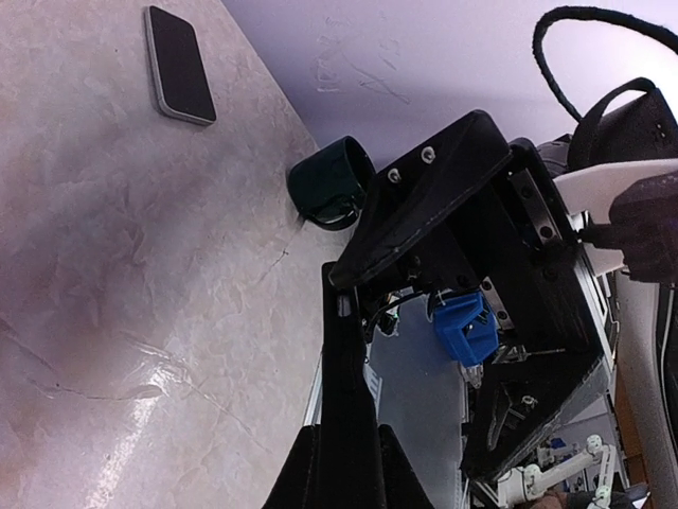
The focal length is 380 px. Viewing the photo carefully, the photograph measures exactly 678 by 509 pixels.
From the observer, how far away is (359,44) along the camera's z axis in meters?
0.529

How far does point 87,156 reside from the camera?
0.212m

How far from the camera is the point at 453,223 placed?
6.73 inches

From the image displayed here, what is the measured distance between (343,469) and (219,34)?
502 millimetres

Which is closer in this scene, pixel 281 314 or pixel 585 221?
pixel 585 221

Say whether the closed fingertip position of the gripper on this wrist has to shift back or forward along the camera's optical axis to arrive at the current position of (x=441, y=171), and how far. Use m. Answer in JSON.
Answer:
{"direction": "forward", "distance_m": 0.029}

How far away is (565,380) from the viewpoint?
0.445 feet

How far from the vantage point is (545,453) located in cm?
243.7

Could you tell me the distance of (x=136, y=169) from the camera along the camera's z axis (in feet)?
0.820

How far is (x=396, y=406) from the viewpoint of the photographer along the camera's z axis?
0.497 meters

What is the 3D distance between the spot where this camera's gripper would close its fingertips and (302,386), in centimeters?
26.5

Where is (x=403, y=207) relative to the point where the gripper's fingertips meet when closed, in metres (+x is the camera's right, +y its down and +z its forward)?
(0.020, -0.067, 0.031)

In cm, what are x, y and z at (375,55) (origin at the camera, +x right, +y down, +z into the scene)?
(5.7, -31.7, 53.8)

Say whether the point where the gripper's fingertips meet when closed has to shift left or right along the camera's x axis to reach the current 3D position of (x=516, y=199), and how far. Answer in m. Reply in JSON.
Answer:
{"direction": "right", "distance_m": 0.076}

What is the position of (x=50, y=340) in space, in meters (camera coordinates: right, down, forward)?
(-0.159, 0.047, 0.158)

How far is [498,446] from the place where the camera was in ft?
0.406

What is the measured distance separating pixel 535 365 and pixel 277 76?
0.583m

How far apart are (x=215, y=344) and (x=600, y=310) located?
25.4 centimetres

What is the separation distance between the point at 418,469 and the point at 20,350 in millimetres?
532

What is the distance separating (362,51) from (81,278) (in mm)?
521

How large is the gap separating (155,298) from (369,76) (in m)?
0.488

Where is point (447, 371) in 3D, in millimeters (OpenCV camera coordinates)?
(237, 257, 778)

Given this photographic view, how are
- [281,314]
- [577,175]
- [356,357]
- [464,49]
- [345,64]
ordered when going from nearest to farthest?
1. [356,357]
2. [577,175]
3. [281,314]
4. [464,49]
5. [345,64]

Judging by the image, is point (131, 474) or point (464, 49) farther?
point (464, 49)

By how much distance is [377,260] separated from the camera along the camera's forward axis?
0.118m

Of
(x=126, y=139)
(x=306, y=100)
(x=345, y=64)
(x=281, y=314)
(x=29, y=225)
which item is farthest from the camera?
(x=306, y=100)

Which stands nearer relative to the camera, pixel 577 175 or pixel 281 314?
pixel 577 175
